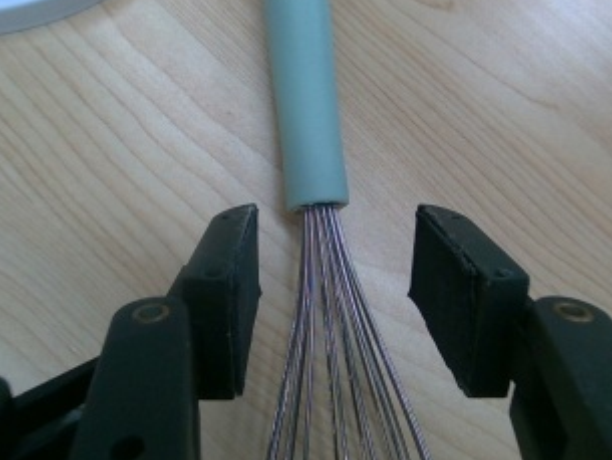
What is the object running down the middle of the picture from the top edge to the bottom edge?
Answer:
It is a whisk with a teal handle and metal wires.
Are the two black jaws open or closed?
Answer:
The two black jaws are open.
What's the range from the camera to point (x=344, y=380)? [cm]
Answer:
About 16.4 centimeters.
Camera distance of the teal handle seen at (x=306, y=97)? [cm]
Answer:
About 15.4 centimeters.
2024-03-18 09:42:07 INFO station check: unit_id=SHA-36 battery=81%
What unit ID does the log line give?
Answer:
SHA-36
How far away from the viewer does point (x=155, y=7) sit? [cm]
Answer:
About 17.1 centimeters.
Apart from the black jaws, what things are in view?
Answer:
A whisk, a wood-grain surface and the edge of a pale, rounded object
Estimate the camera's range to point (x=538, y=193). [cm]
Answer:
About 18.8 centimeters.
